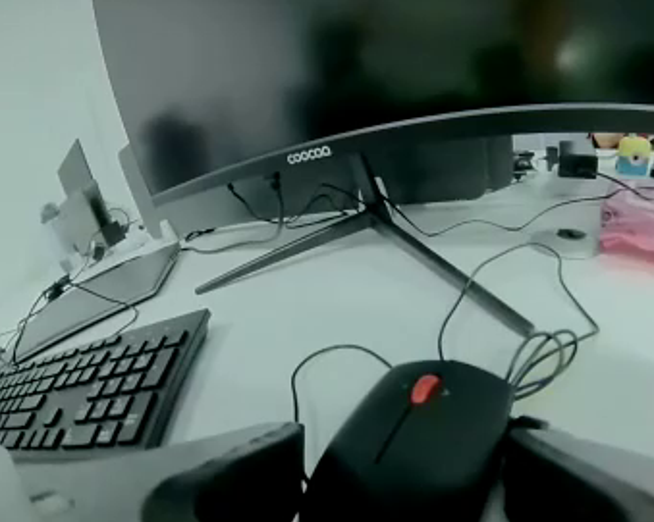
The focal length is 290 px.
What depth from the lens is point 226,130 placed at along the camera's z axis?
0.272m

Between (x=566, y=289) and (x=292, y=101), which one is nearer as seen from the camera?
(x=566, y=289)

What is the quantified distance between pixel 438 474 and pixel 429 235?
254mm

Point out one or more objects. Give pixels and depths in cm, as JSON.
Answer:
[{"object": "black computer mouse", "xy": [404, 499], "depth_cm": 7.3}, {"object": "pink packet", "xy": [645, 222], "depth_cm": 14.8}]

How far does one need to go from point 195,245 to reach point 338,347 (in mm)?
470

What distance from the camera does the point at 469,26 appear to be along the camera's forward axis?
12.9 centimetres

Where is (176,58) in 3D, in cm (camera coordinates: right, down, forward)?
(-15.9, -20.1, 26.2)

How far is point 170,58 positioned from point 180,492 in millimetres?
356

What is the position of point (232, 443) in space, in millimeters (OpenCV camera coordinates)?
(-34, 59, 87)

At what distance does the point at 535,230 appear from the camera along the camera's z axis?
24.2 centimetres

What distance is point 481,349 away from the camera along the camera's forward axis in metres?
0.138

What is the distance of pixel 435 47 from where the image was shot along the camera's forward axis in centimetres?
14.6

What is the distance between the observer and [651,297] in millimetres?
116

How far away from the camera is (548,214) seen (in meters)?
0.262

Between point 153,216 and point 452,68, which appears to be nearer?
point 452,68

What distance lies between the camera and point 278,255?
330 mm

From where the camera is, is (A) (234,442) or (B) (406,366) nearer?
(A) (234,442)

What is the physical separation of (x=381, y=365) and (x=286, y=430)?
0.229 ft
